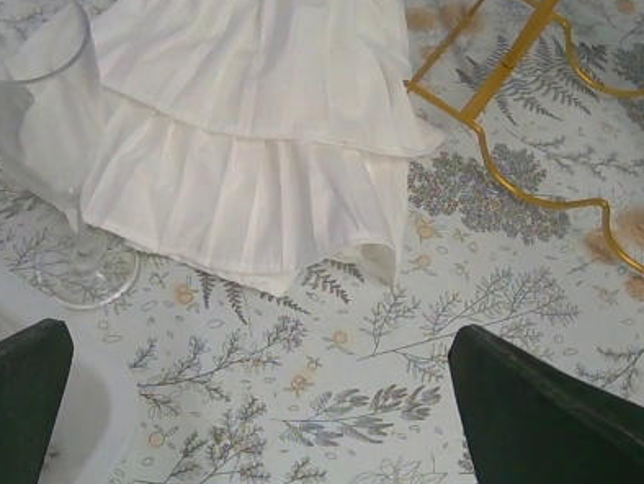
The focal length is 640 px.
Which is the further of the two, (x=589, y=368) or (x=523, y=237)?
(x=523, y=237)

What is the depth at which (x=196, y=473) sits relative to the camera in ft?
1.206

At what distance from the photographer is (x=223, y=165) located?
0.429 m

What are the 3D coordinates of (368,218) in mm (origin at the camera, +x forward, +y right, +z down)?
(400, 28, -15)

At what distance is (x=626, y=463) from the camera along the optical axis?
0.080 metres

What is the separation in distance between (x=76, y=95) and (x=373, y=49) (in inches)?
11.59

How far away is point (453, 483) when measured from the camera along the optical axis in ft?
1.298

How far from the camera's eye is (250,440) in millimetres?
383

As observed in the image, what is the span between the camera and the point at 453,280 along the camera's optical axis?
0.461m

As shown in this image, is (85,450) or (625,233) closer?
(85,450)

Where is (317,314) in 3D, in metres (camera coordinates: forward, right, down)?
(0.429, -0.003, 0.049)

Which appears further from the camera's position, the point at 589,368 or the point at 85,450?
the point at 589,368

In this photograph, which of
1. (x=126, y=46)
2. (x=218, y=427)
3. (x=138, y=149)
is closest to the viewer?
(x=218, y=427)

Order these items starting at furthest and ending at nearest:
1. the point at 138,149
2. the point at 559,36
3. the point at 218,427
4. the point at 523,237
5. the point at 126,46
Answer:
1. the point at 559,36
2. the point at 523,237
3. the point at 126,46
4. the point at 138,149
5. the point at 218,427

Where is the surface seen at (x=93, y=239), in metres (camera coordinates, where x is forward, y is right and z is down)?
(0.421, -0.155, -0.002)

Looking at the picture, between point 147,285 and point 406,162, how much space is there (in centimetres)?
20.8

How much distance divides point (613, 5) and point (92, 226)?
52.9cm

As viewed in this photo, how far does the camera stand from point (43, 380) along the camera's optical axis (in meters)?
0.129

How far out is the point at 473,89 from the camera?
0.551 metres

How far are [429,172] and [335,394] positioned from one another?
0.193 m

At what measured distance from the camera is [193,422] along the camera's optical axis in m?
0.380

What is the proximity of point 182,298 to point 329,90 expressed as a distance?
0.179 metres

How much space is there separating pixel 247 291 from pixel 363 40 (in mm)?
214
